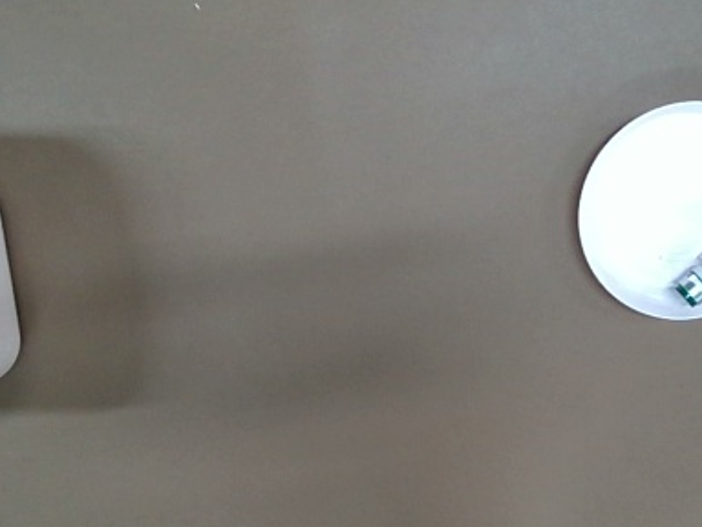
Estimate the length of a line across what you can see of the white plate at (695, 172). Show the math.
Actual size ≈ 18.3 cm
Edge pixels: (687, 103), (687, 319)
Apparent size = 319 - 103 = 216 px
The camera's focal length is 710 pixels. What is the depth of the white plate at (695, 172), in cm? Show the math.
Distance from the camera = focal length × actual size / apparent size = 710 × 18.3 / 216 = 60.2 cm
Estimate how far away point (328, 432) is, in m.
0.67
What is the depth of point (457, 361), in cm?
65.1
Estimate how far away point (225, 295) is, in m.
0.64
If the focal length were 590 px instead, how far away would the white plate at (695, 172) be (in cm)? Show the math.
Distance from the camera = focal length × actual size / apparent size = 590 × 18.3 / 216 = 50.0 cm
